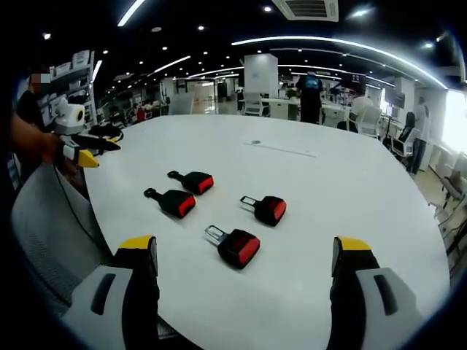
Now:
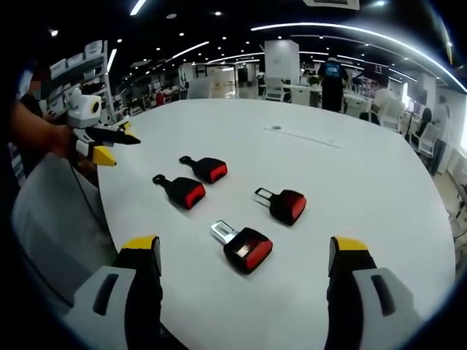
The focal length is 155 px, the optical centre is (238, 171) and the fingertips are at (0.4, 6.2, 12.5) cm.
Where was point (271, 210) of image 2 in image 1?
[255, 214]
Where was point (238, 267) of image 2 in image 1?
[232, 263]
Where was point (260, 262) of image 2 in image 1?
[251, 258]
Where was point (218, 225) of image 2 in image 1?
[210, 230]
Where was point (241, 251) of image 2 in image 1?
[234, 249]
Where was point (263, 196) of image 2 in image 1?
[247, 203]
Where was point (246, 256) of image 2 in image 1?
[238, 253]
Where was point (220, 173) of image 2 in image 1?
[207, 185]
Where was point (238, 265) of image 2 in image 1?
[231, 261]
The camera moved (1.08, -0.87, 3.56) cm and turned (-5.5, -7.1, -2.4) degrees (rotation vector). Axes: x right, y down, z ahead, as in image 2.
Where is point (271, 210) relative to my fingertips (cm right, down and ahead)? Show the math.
Match in image 1: (255, 214)
Lens distortion: small
With the camera's turn undone = (255, 214) rotated by (5.5, 7.1, 2.4) degrees = (273, 200)
Disparity in y = 200 - 210 = -10 px
Pixels from centre = 200 - 171 = 29 px
Depth = (focal length × move down - pixels from centre × move ahead) / disparity = (155 × (-0.87) - 29 × 3.56) / (-10) = (-134.85 - 103.24) / (-10) = -238.09 / (-10) = 23.8 cm
Right of the camera ≈ 5.2 cm
Down from the camera ≈ 6.3 cm
From the fingertips = (right, down, depth) - fingertips = (5.2, 6.3, 23.8) - (0.4, 6.2, 12.5) = (4.8, 0.1, 11.3) cm
Would the fingertips close on that exact spot? no
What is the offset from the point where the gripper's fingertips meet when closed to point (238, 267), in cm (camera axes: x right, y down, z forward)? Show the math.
Match in image 1: (232, 263)
Lens distortion: significant, but it mostly cancels in the depth
With the camera's turn undone = (232, 263) rotated by (5.5, 7.1, 2.4) degrees = (248, 244)
Disparity in y = 244 - 267 = -23 px
Pixels from centre = 244 - 171 = 73 px
Depth = (focal length × move down - pixels from centre × move ahead) / disparity = (155 × (-0.87) - 73 × 3.56) / (-23) = (-134.85 - 259.88) / (-23) = -394.73 / (-23) = 17.2 cm
Right of the camera ≈ 0.1 cm
Down from the camera ≈ 12.5 cm
From the fingertips = (right, down, depth) - fingertips = (0.1, 12.5, 17.2) - (0.4, 6.2, 12.5) = (-0.3, 6.3, 4.7) cm
Would the fingertips close on that exact spot? no
